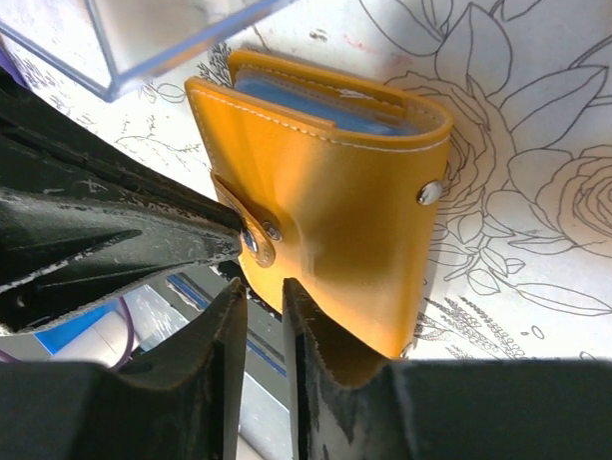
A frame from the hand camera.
[request] Check if the surface at (501, 344) is closer to camera than the surface at (457, 85). Return a boolean.
[reply] false
[request] What is the distance between the camera and the surface at (54, 292)?
[reply] 5.4 inches
[request] The surface at (457, 85) to the surface at (321, 221), how far?
[reply] 2.0 inches
[request] Quick one: depth of the surface at (566, 167)?
[reply] 3.6 inches
[request] How much distance separates the camera from the surface at (321, 221)?
[reply] 4.9 inches
